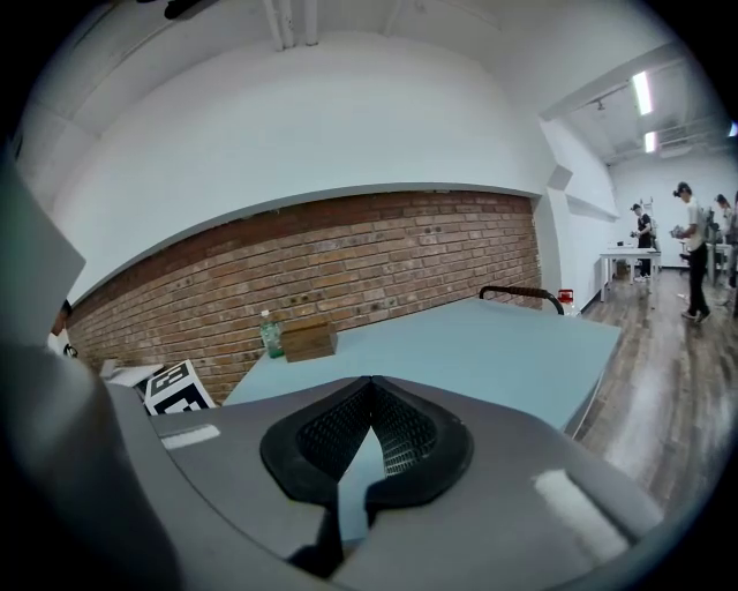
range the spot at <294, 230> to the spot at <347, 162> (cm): 40.2
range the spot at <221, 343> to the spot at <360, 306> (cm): 78.4
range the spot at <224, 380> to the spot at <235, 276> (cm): 60.7
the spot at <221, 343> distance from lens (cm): 74.7
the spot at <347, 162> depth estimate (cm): 66.6
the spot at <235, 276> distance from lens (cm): 73.9
